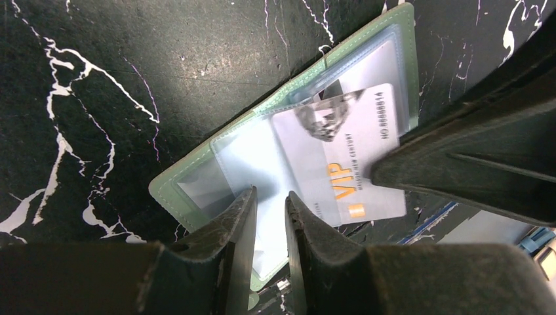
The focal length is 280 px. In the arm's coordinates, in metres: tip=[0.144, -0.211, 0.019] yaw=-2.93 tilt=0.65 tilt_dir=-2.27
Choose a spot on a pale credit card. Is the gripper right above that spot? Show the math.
Pale credit card: at (336, 132)
Going straight down, the gripper lands at: (266, 192)
Error right in the image ≈ 0.029 m
Error up in the image ≈ 0.034 m
Image right, in the arm's axes = (cos(yaw), sin(yaw)) = (cos(-2.93), sin(-2.93)) = (-0.978, -0.210)
Image up, in the arm's axes = (-sin(yaw), cos(yaw)) = (0.210, -0.978)
Move = error right × image right + error up × image up = 0.029 × (-0.978, -0.210) + 0.034 × (0.210, -0.978) = (-0.021, -0.039) m
Goal = tip + move = (0.144, -0.211) + (-0.021, -0.039) = (0.123, -0.250) m
Length of the move = √((-0.021)² + (-0.039)²) = 0.044 m
Lined up (within 0.02 m)? 0.044 ≥ 0.02, so no
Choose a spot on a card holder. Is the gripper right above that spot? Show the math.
Card holder: at (195, 176)
Going straight down, the gripper lands at: (266, 192)
Error right in the image ≈ -0.035 m
Error up in the image ≈ 0.018 m
Image right, in the arm's axes = (cos(yaw), sin(yaw)) = (cos(-2.93), sin(-2.93)) = (-0.978, -0.210)
Image up, in the arm's axes = (-sin(yaw), cos(yaw)) = (0.210, -0.978)
Move = error right × image right + error up × image up = -0.035 × (-0.978, -0.210) + 0.018 × (0.210, -0.978) = (0.038, -0.010) m
Goal = tip + move = (0.144, -0.211) + (0.038, -0.010) = (0.182, -0.221) m
Length of the move = √(0.038² + (-0.010)²) = 0.039 m
Lined up (within 0.02 m)? 0.039 ≥ 0.02, so no
